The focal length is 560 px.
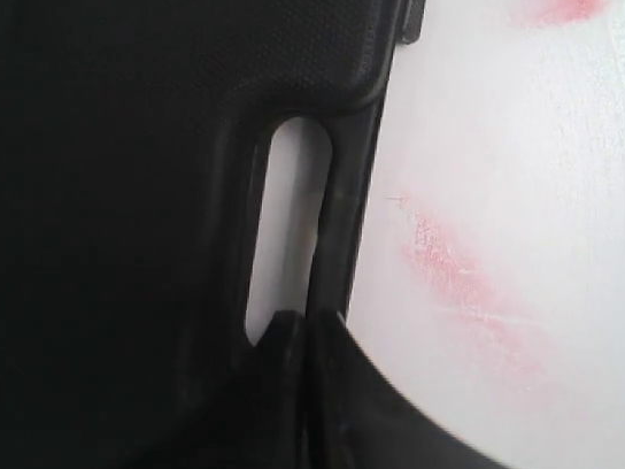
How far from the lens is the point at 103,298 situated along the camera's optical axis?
178 millimetres

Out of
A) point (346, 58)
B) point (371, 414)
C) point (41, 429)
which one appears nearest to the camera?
point (371, 414)

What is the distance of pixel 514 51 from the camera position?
208 millimetres

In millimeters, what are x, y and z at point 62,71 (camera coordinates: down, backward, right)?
(-48, -166, -74)

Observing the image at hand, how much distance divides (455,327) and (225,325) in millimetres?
94

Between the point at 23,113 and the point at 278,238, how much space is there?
0.100 metres

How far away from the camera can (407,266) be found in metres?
0.226

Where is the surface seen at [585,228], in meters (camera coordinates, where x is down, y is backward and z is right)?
(-0.002, -0.216, 0.102)

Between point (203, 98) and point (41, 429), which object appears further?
point (41, 429)

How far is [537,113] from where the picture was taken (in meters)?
0.211

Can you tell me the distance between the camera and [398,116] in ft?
0.708

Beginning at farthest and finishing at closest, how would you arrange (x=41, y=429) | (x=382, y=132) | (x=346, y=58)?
(x=382, y=132) → (x=41, y=429) → (x=346, y=58)

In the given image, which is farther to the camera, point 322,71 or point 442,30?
point 442,30

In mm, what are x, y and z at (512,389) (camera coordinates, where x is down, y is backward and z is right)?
(61, -230, 80)

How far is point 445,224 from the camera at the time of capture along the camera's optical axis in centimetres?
22.1

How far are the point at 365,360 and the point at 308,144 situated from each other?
13.5cm

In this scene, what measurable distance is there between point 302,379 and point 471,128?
0.146 metres

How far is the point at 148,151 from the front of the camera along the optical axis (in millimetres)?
168

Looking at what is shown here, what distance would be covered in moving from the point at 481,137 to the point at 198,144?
4.29 inches

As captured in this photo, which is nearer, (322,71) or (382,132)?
(322,71)

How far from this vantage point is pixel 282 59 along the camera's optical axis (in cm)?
16.0

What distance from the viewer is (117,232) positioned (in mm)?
173

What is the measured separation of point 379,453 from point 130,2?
144 mm
